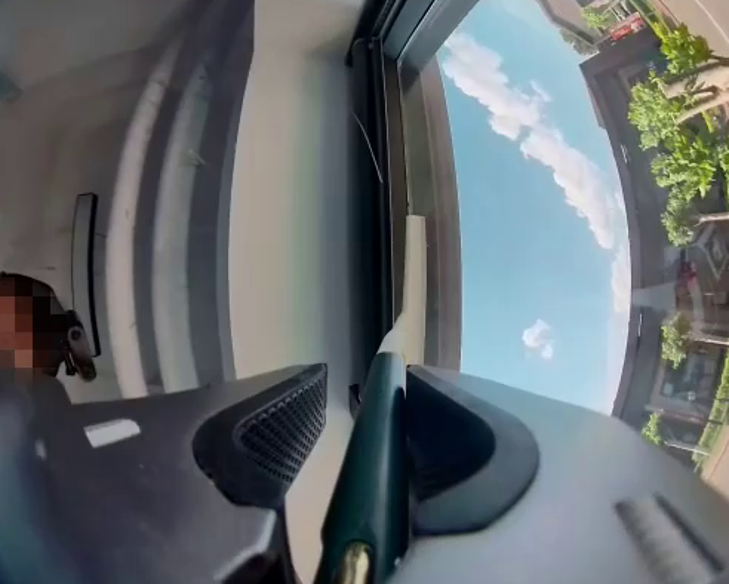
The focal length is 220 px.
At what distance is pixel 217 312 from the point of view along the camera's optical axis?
57.3cm

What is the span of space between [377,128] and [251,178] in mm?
263

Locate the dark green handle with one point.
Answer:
(369, 479)

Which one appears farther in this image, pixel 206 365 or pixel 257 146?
pixel 206 365

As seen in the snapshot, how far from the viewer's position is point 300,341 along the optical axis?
17.51 inches

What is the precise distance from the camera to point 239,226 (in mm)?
390

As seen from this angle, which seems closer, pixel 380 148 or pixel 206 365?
pixel 380 148

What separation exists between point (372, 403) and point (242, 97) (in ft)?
2.01

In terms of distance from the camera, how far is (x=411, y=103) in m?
0.37

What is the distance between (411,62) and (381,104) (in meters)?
0.18

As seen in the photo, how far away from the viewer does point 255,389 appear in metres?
0.07

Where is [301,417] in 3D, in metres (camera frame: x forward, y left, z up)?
(0.086, 0.025, -0.051)

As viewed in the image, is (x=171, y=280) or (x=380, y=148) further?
(x=171, y=280)

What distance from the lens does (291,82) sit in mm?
375

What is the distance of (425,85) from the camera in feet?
1.16

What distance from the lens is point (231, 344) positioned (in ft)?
1.34

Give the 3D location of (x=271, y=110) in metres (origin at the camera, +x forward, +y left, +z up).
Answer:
(0.375, 0.209, 0.387)

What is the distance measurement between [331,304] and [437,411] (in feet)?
1.29
